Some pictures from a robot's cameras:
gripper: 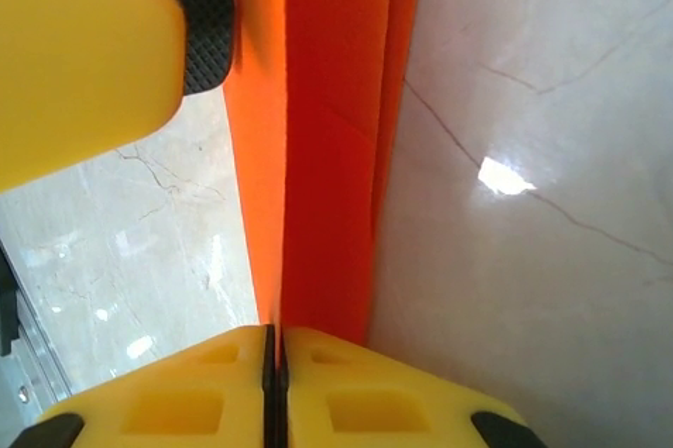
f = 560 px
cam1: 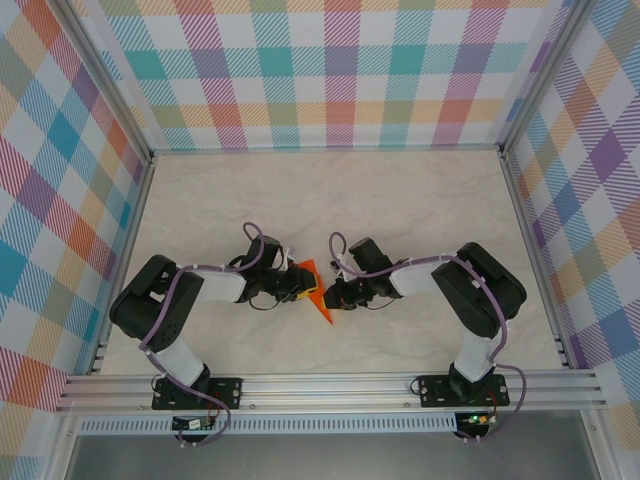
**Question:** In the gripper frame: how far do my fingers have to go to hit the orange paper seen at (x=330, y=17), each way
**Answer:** Right 7mm / up 56mm / forward 3mm.

